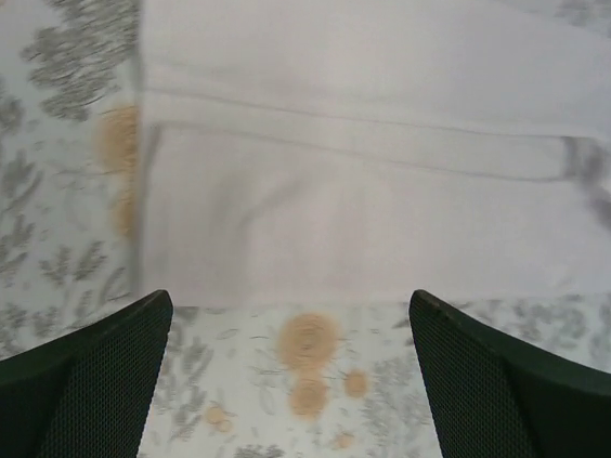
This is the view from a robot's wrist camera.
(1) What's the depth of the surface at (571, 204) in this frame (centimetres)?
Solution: It's roughly 39 cm from the lens.
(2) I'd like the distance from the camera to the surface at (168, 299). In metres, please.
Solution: Close to 0.15 m.
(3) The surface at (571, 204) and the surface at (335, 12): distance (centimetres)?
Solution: Just about 27 cm.
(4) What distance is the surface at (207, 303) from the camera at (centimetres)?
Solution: Around 26 cm.
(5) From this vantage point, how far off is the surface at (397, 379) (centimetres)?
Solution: The surface at (397, 379) sits about 33 cm away.
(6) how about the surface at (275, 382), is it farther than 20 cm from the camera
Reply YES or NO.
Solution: YES.
